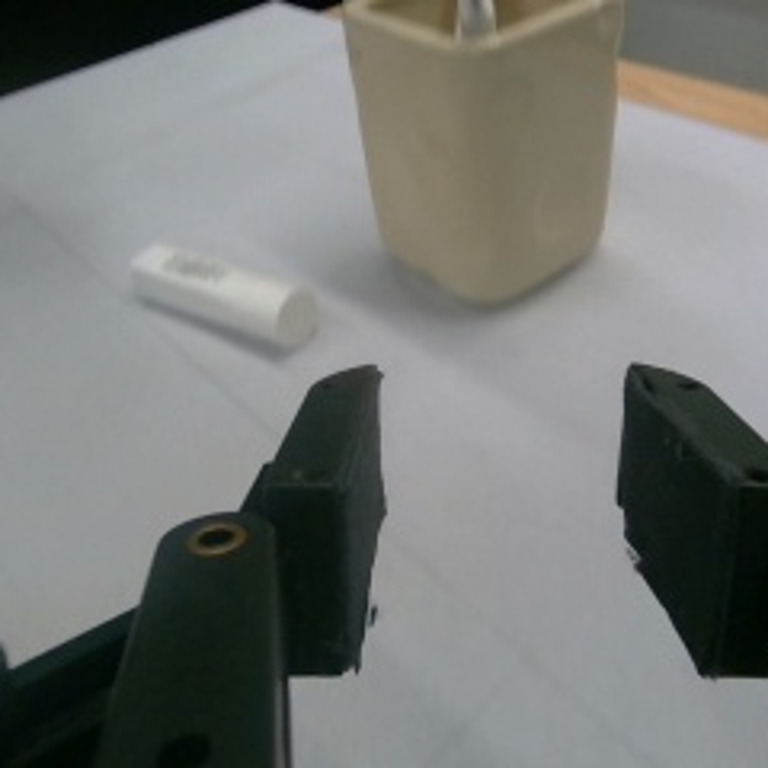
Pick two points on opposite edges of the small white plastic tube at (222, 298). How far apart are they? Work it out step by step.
Physical span ≈ 2.5 cm
Endpoints: (214, 326), (233, 268)
Span in pixels = sqrt((233 - 214)^2 + (326 - 268)^2) = 61 px
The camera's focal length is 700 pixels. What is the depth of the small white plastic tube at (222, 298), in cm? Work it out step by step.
Depth = focal length * physical span / span in pixels = 700 * 2.5 / 61 = 28.7 cm
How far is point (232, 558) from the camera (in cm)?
6.7
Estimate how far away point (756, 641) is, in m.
0.077
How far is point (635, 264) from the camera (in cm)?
30.1
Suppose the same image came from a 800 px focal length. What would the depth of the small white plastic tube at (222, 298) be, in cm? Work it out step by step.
Depth = focal length * physical span / span in pixels = 800 * 2.5 / 61 = 32.8 cm
